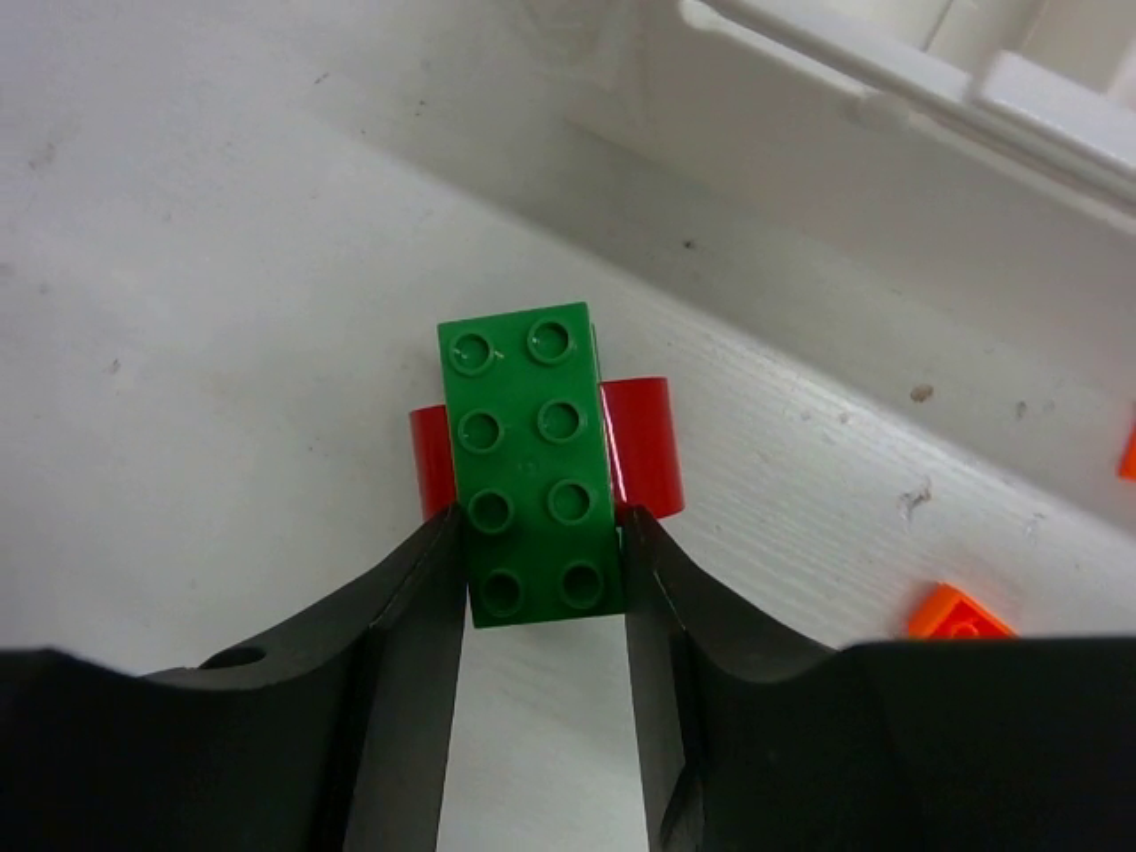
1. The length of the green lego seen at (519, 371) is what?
My estimate is 6.1 centimeters.
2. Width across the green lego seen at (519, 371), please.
I'd put it at 3.0 centimeters.
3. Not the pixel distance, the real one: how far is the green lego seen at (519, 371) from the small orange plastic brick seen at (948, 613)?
12.0 centimeters
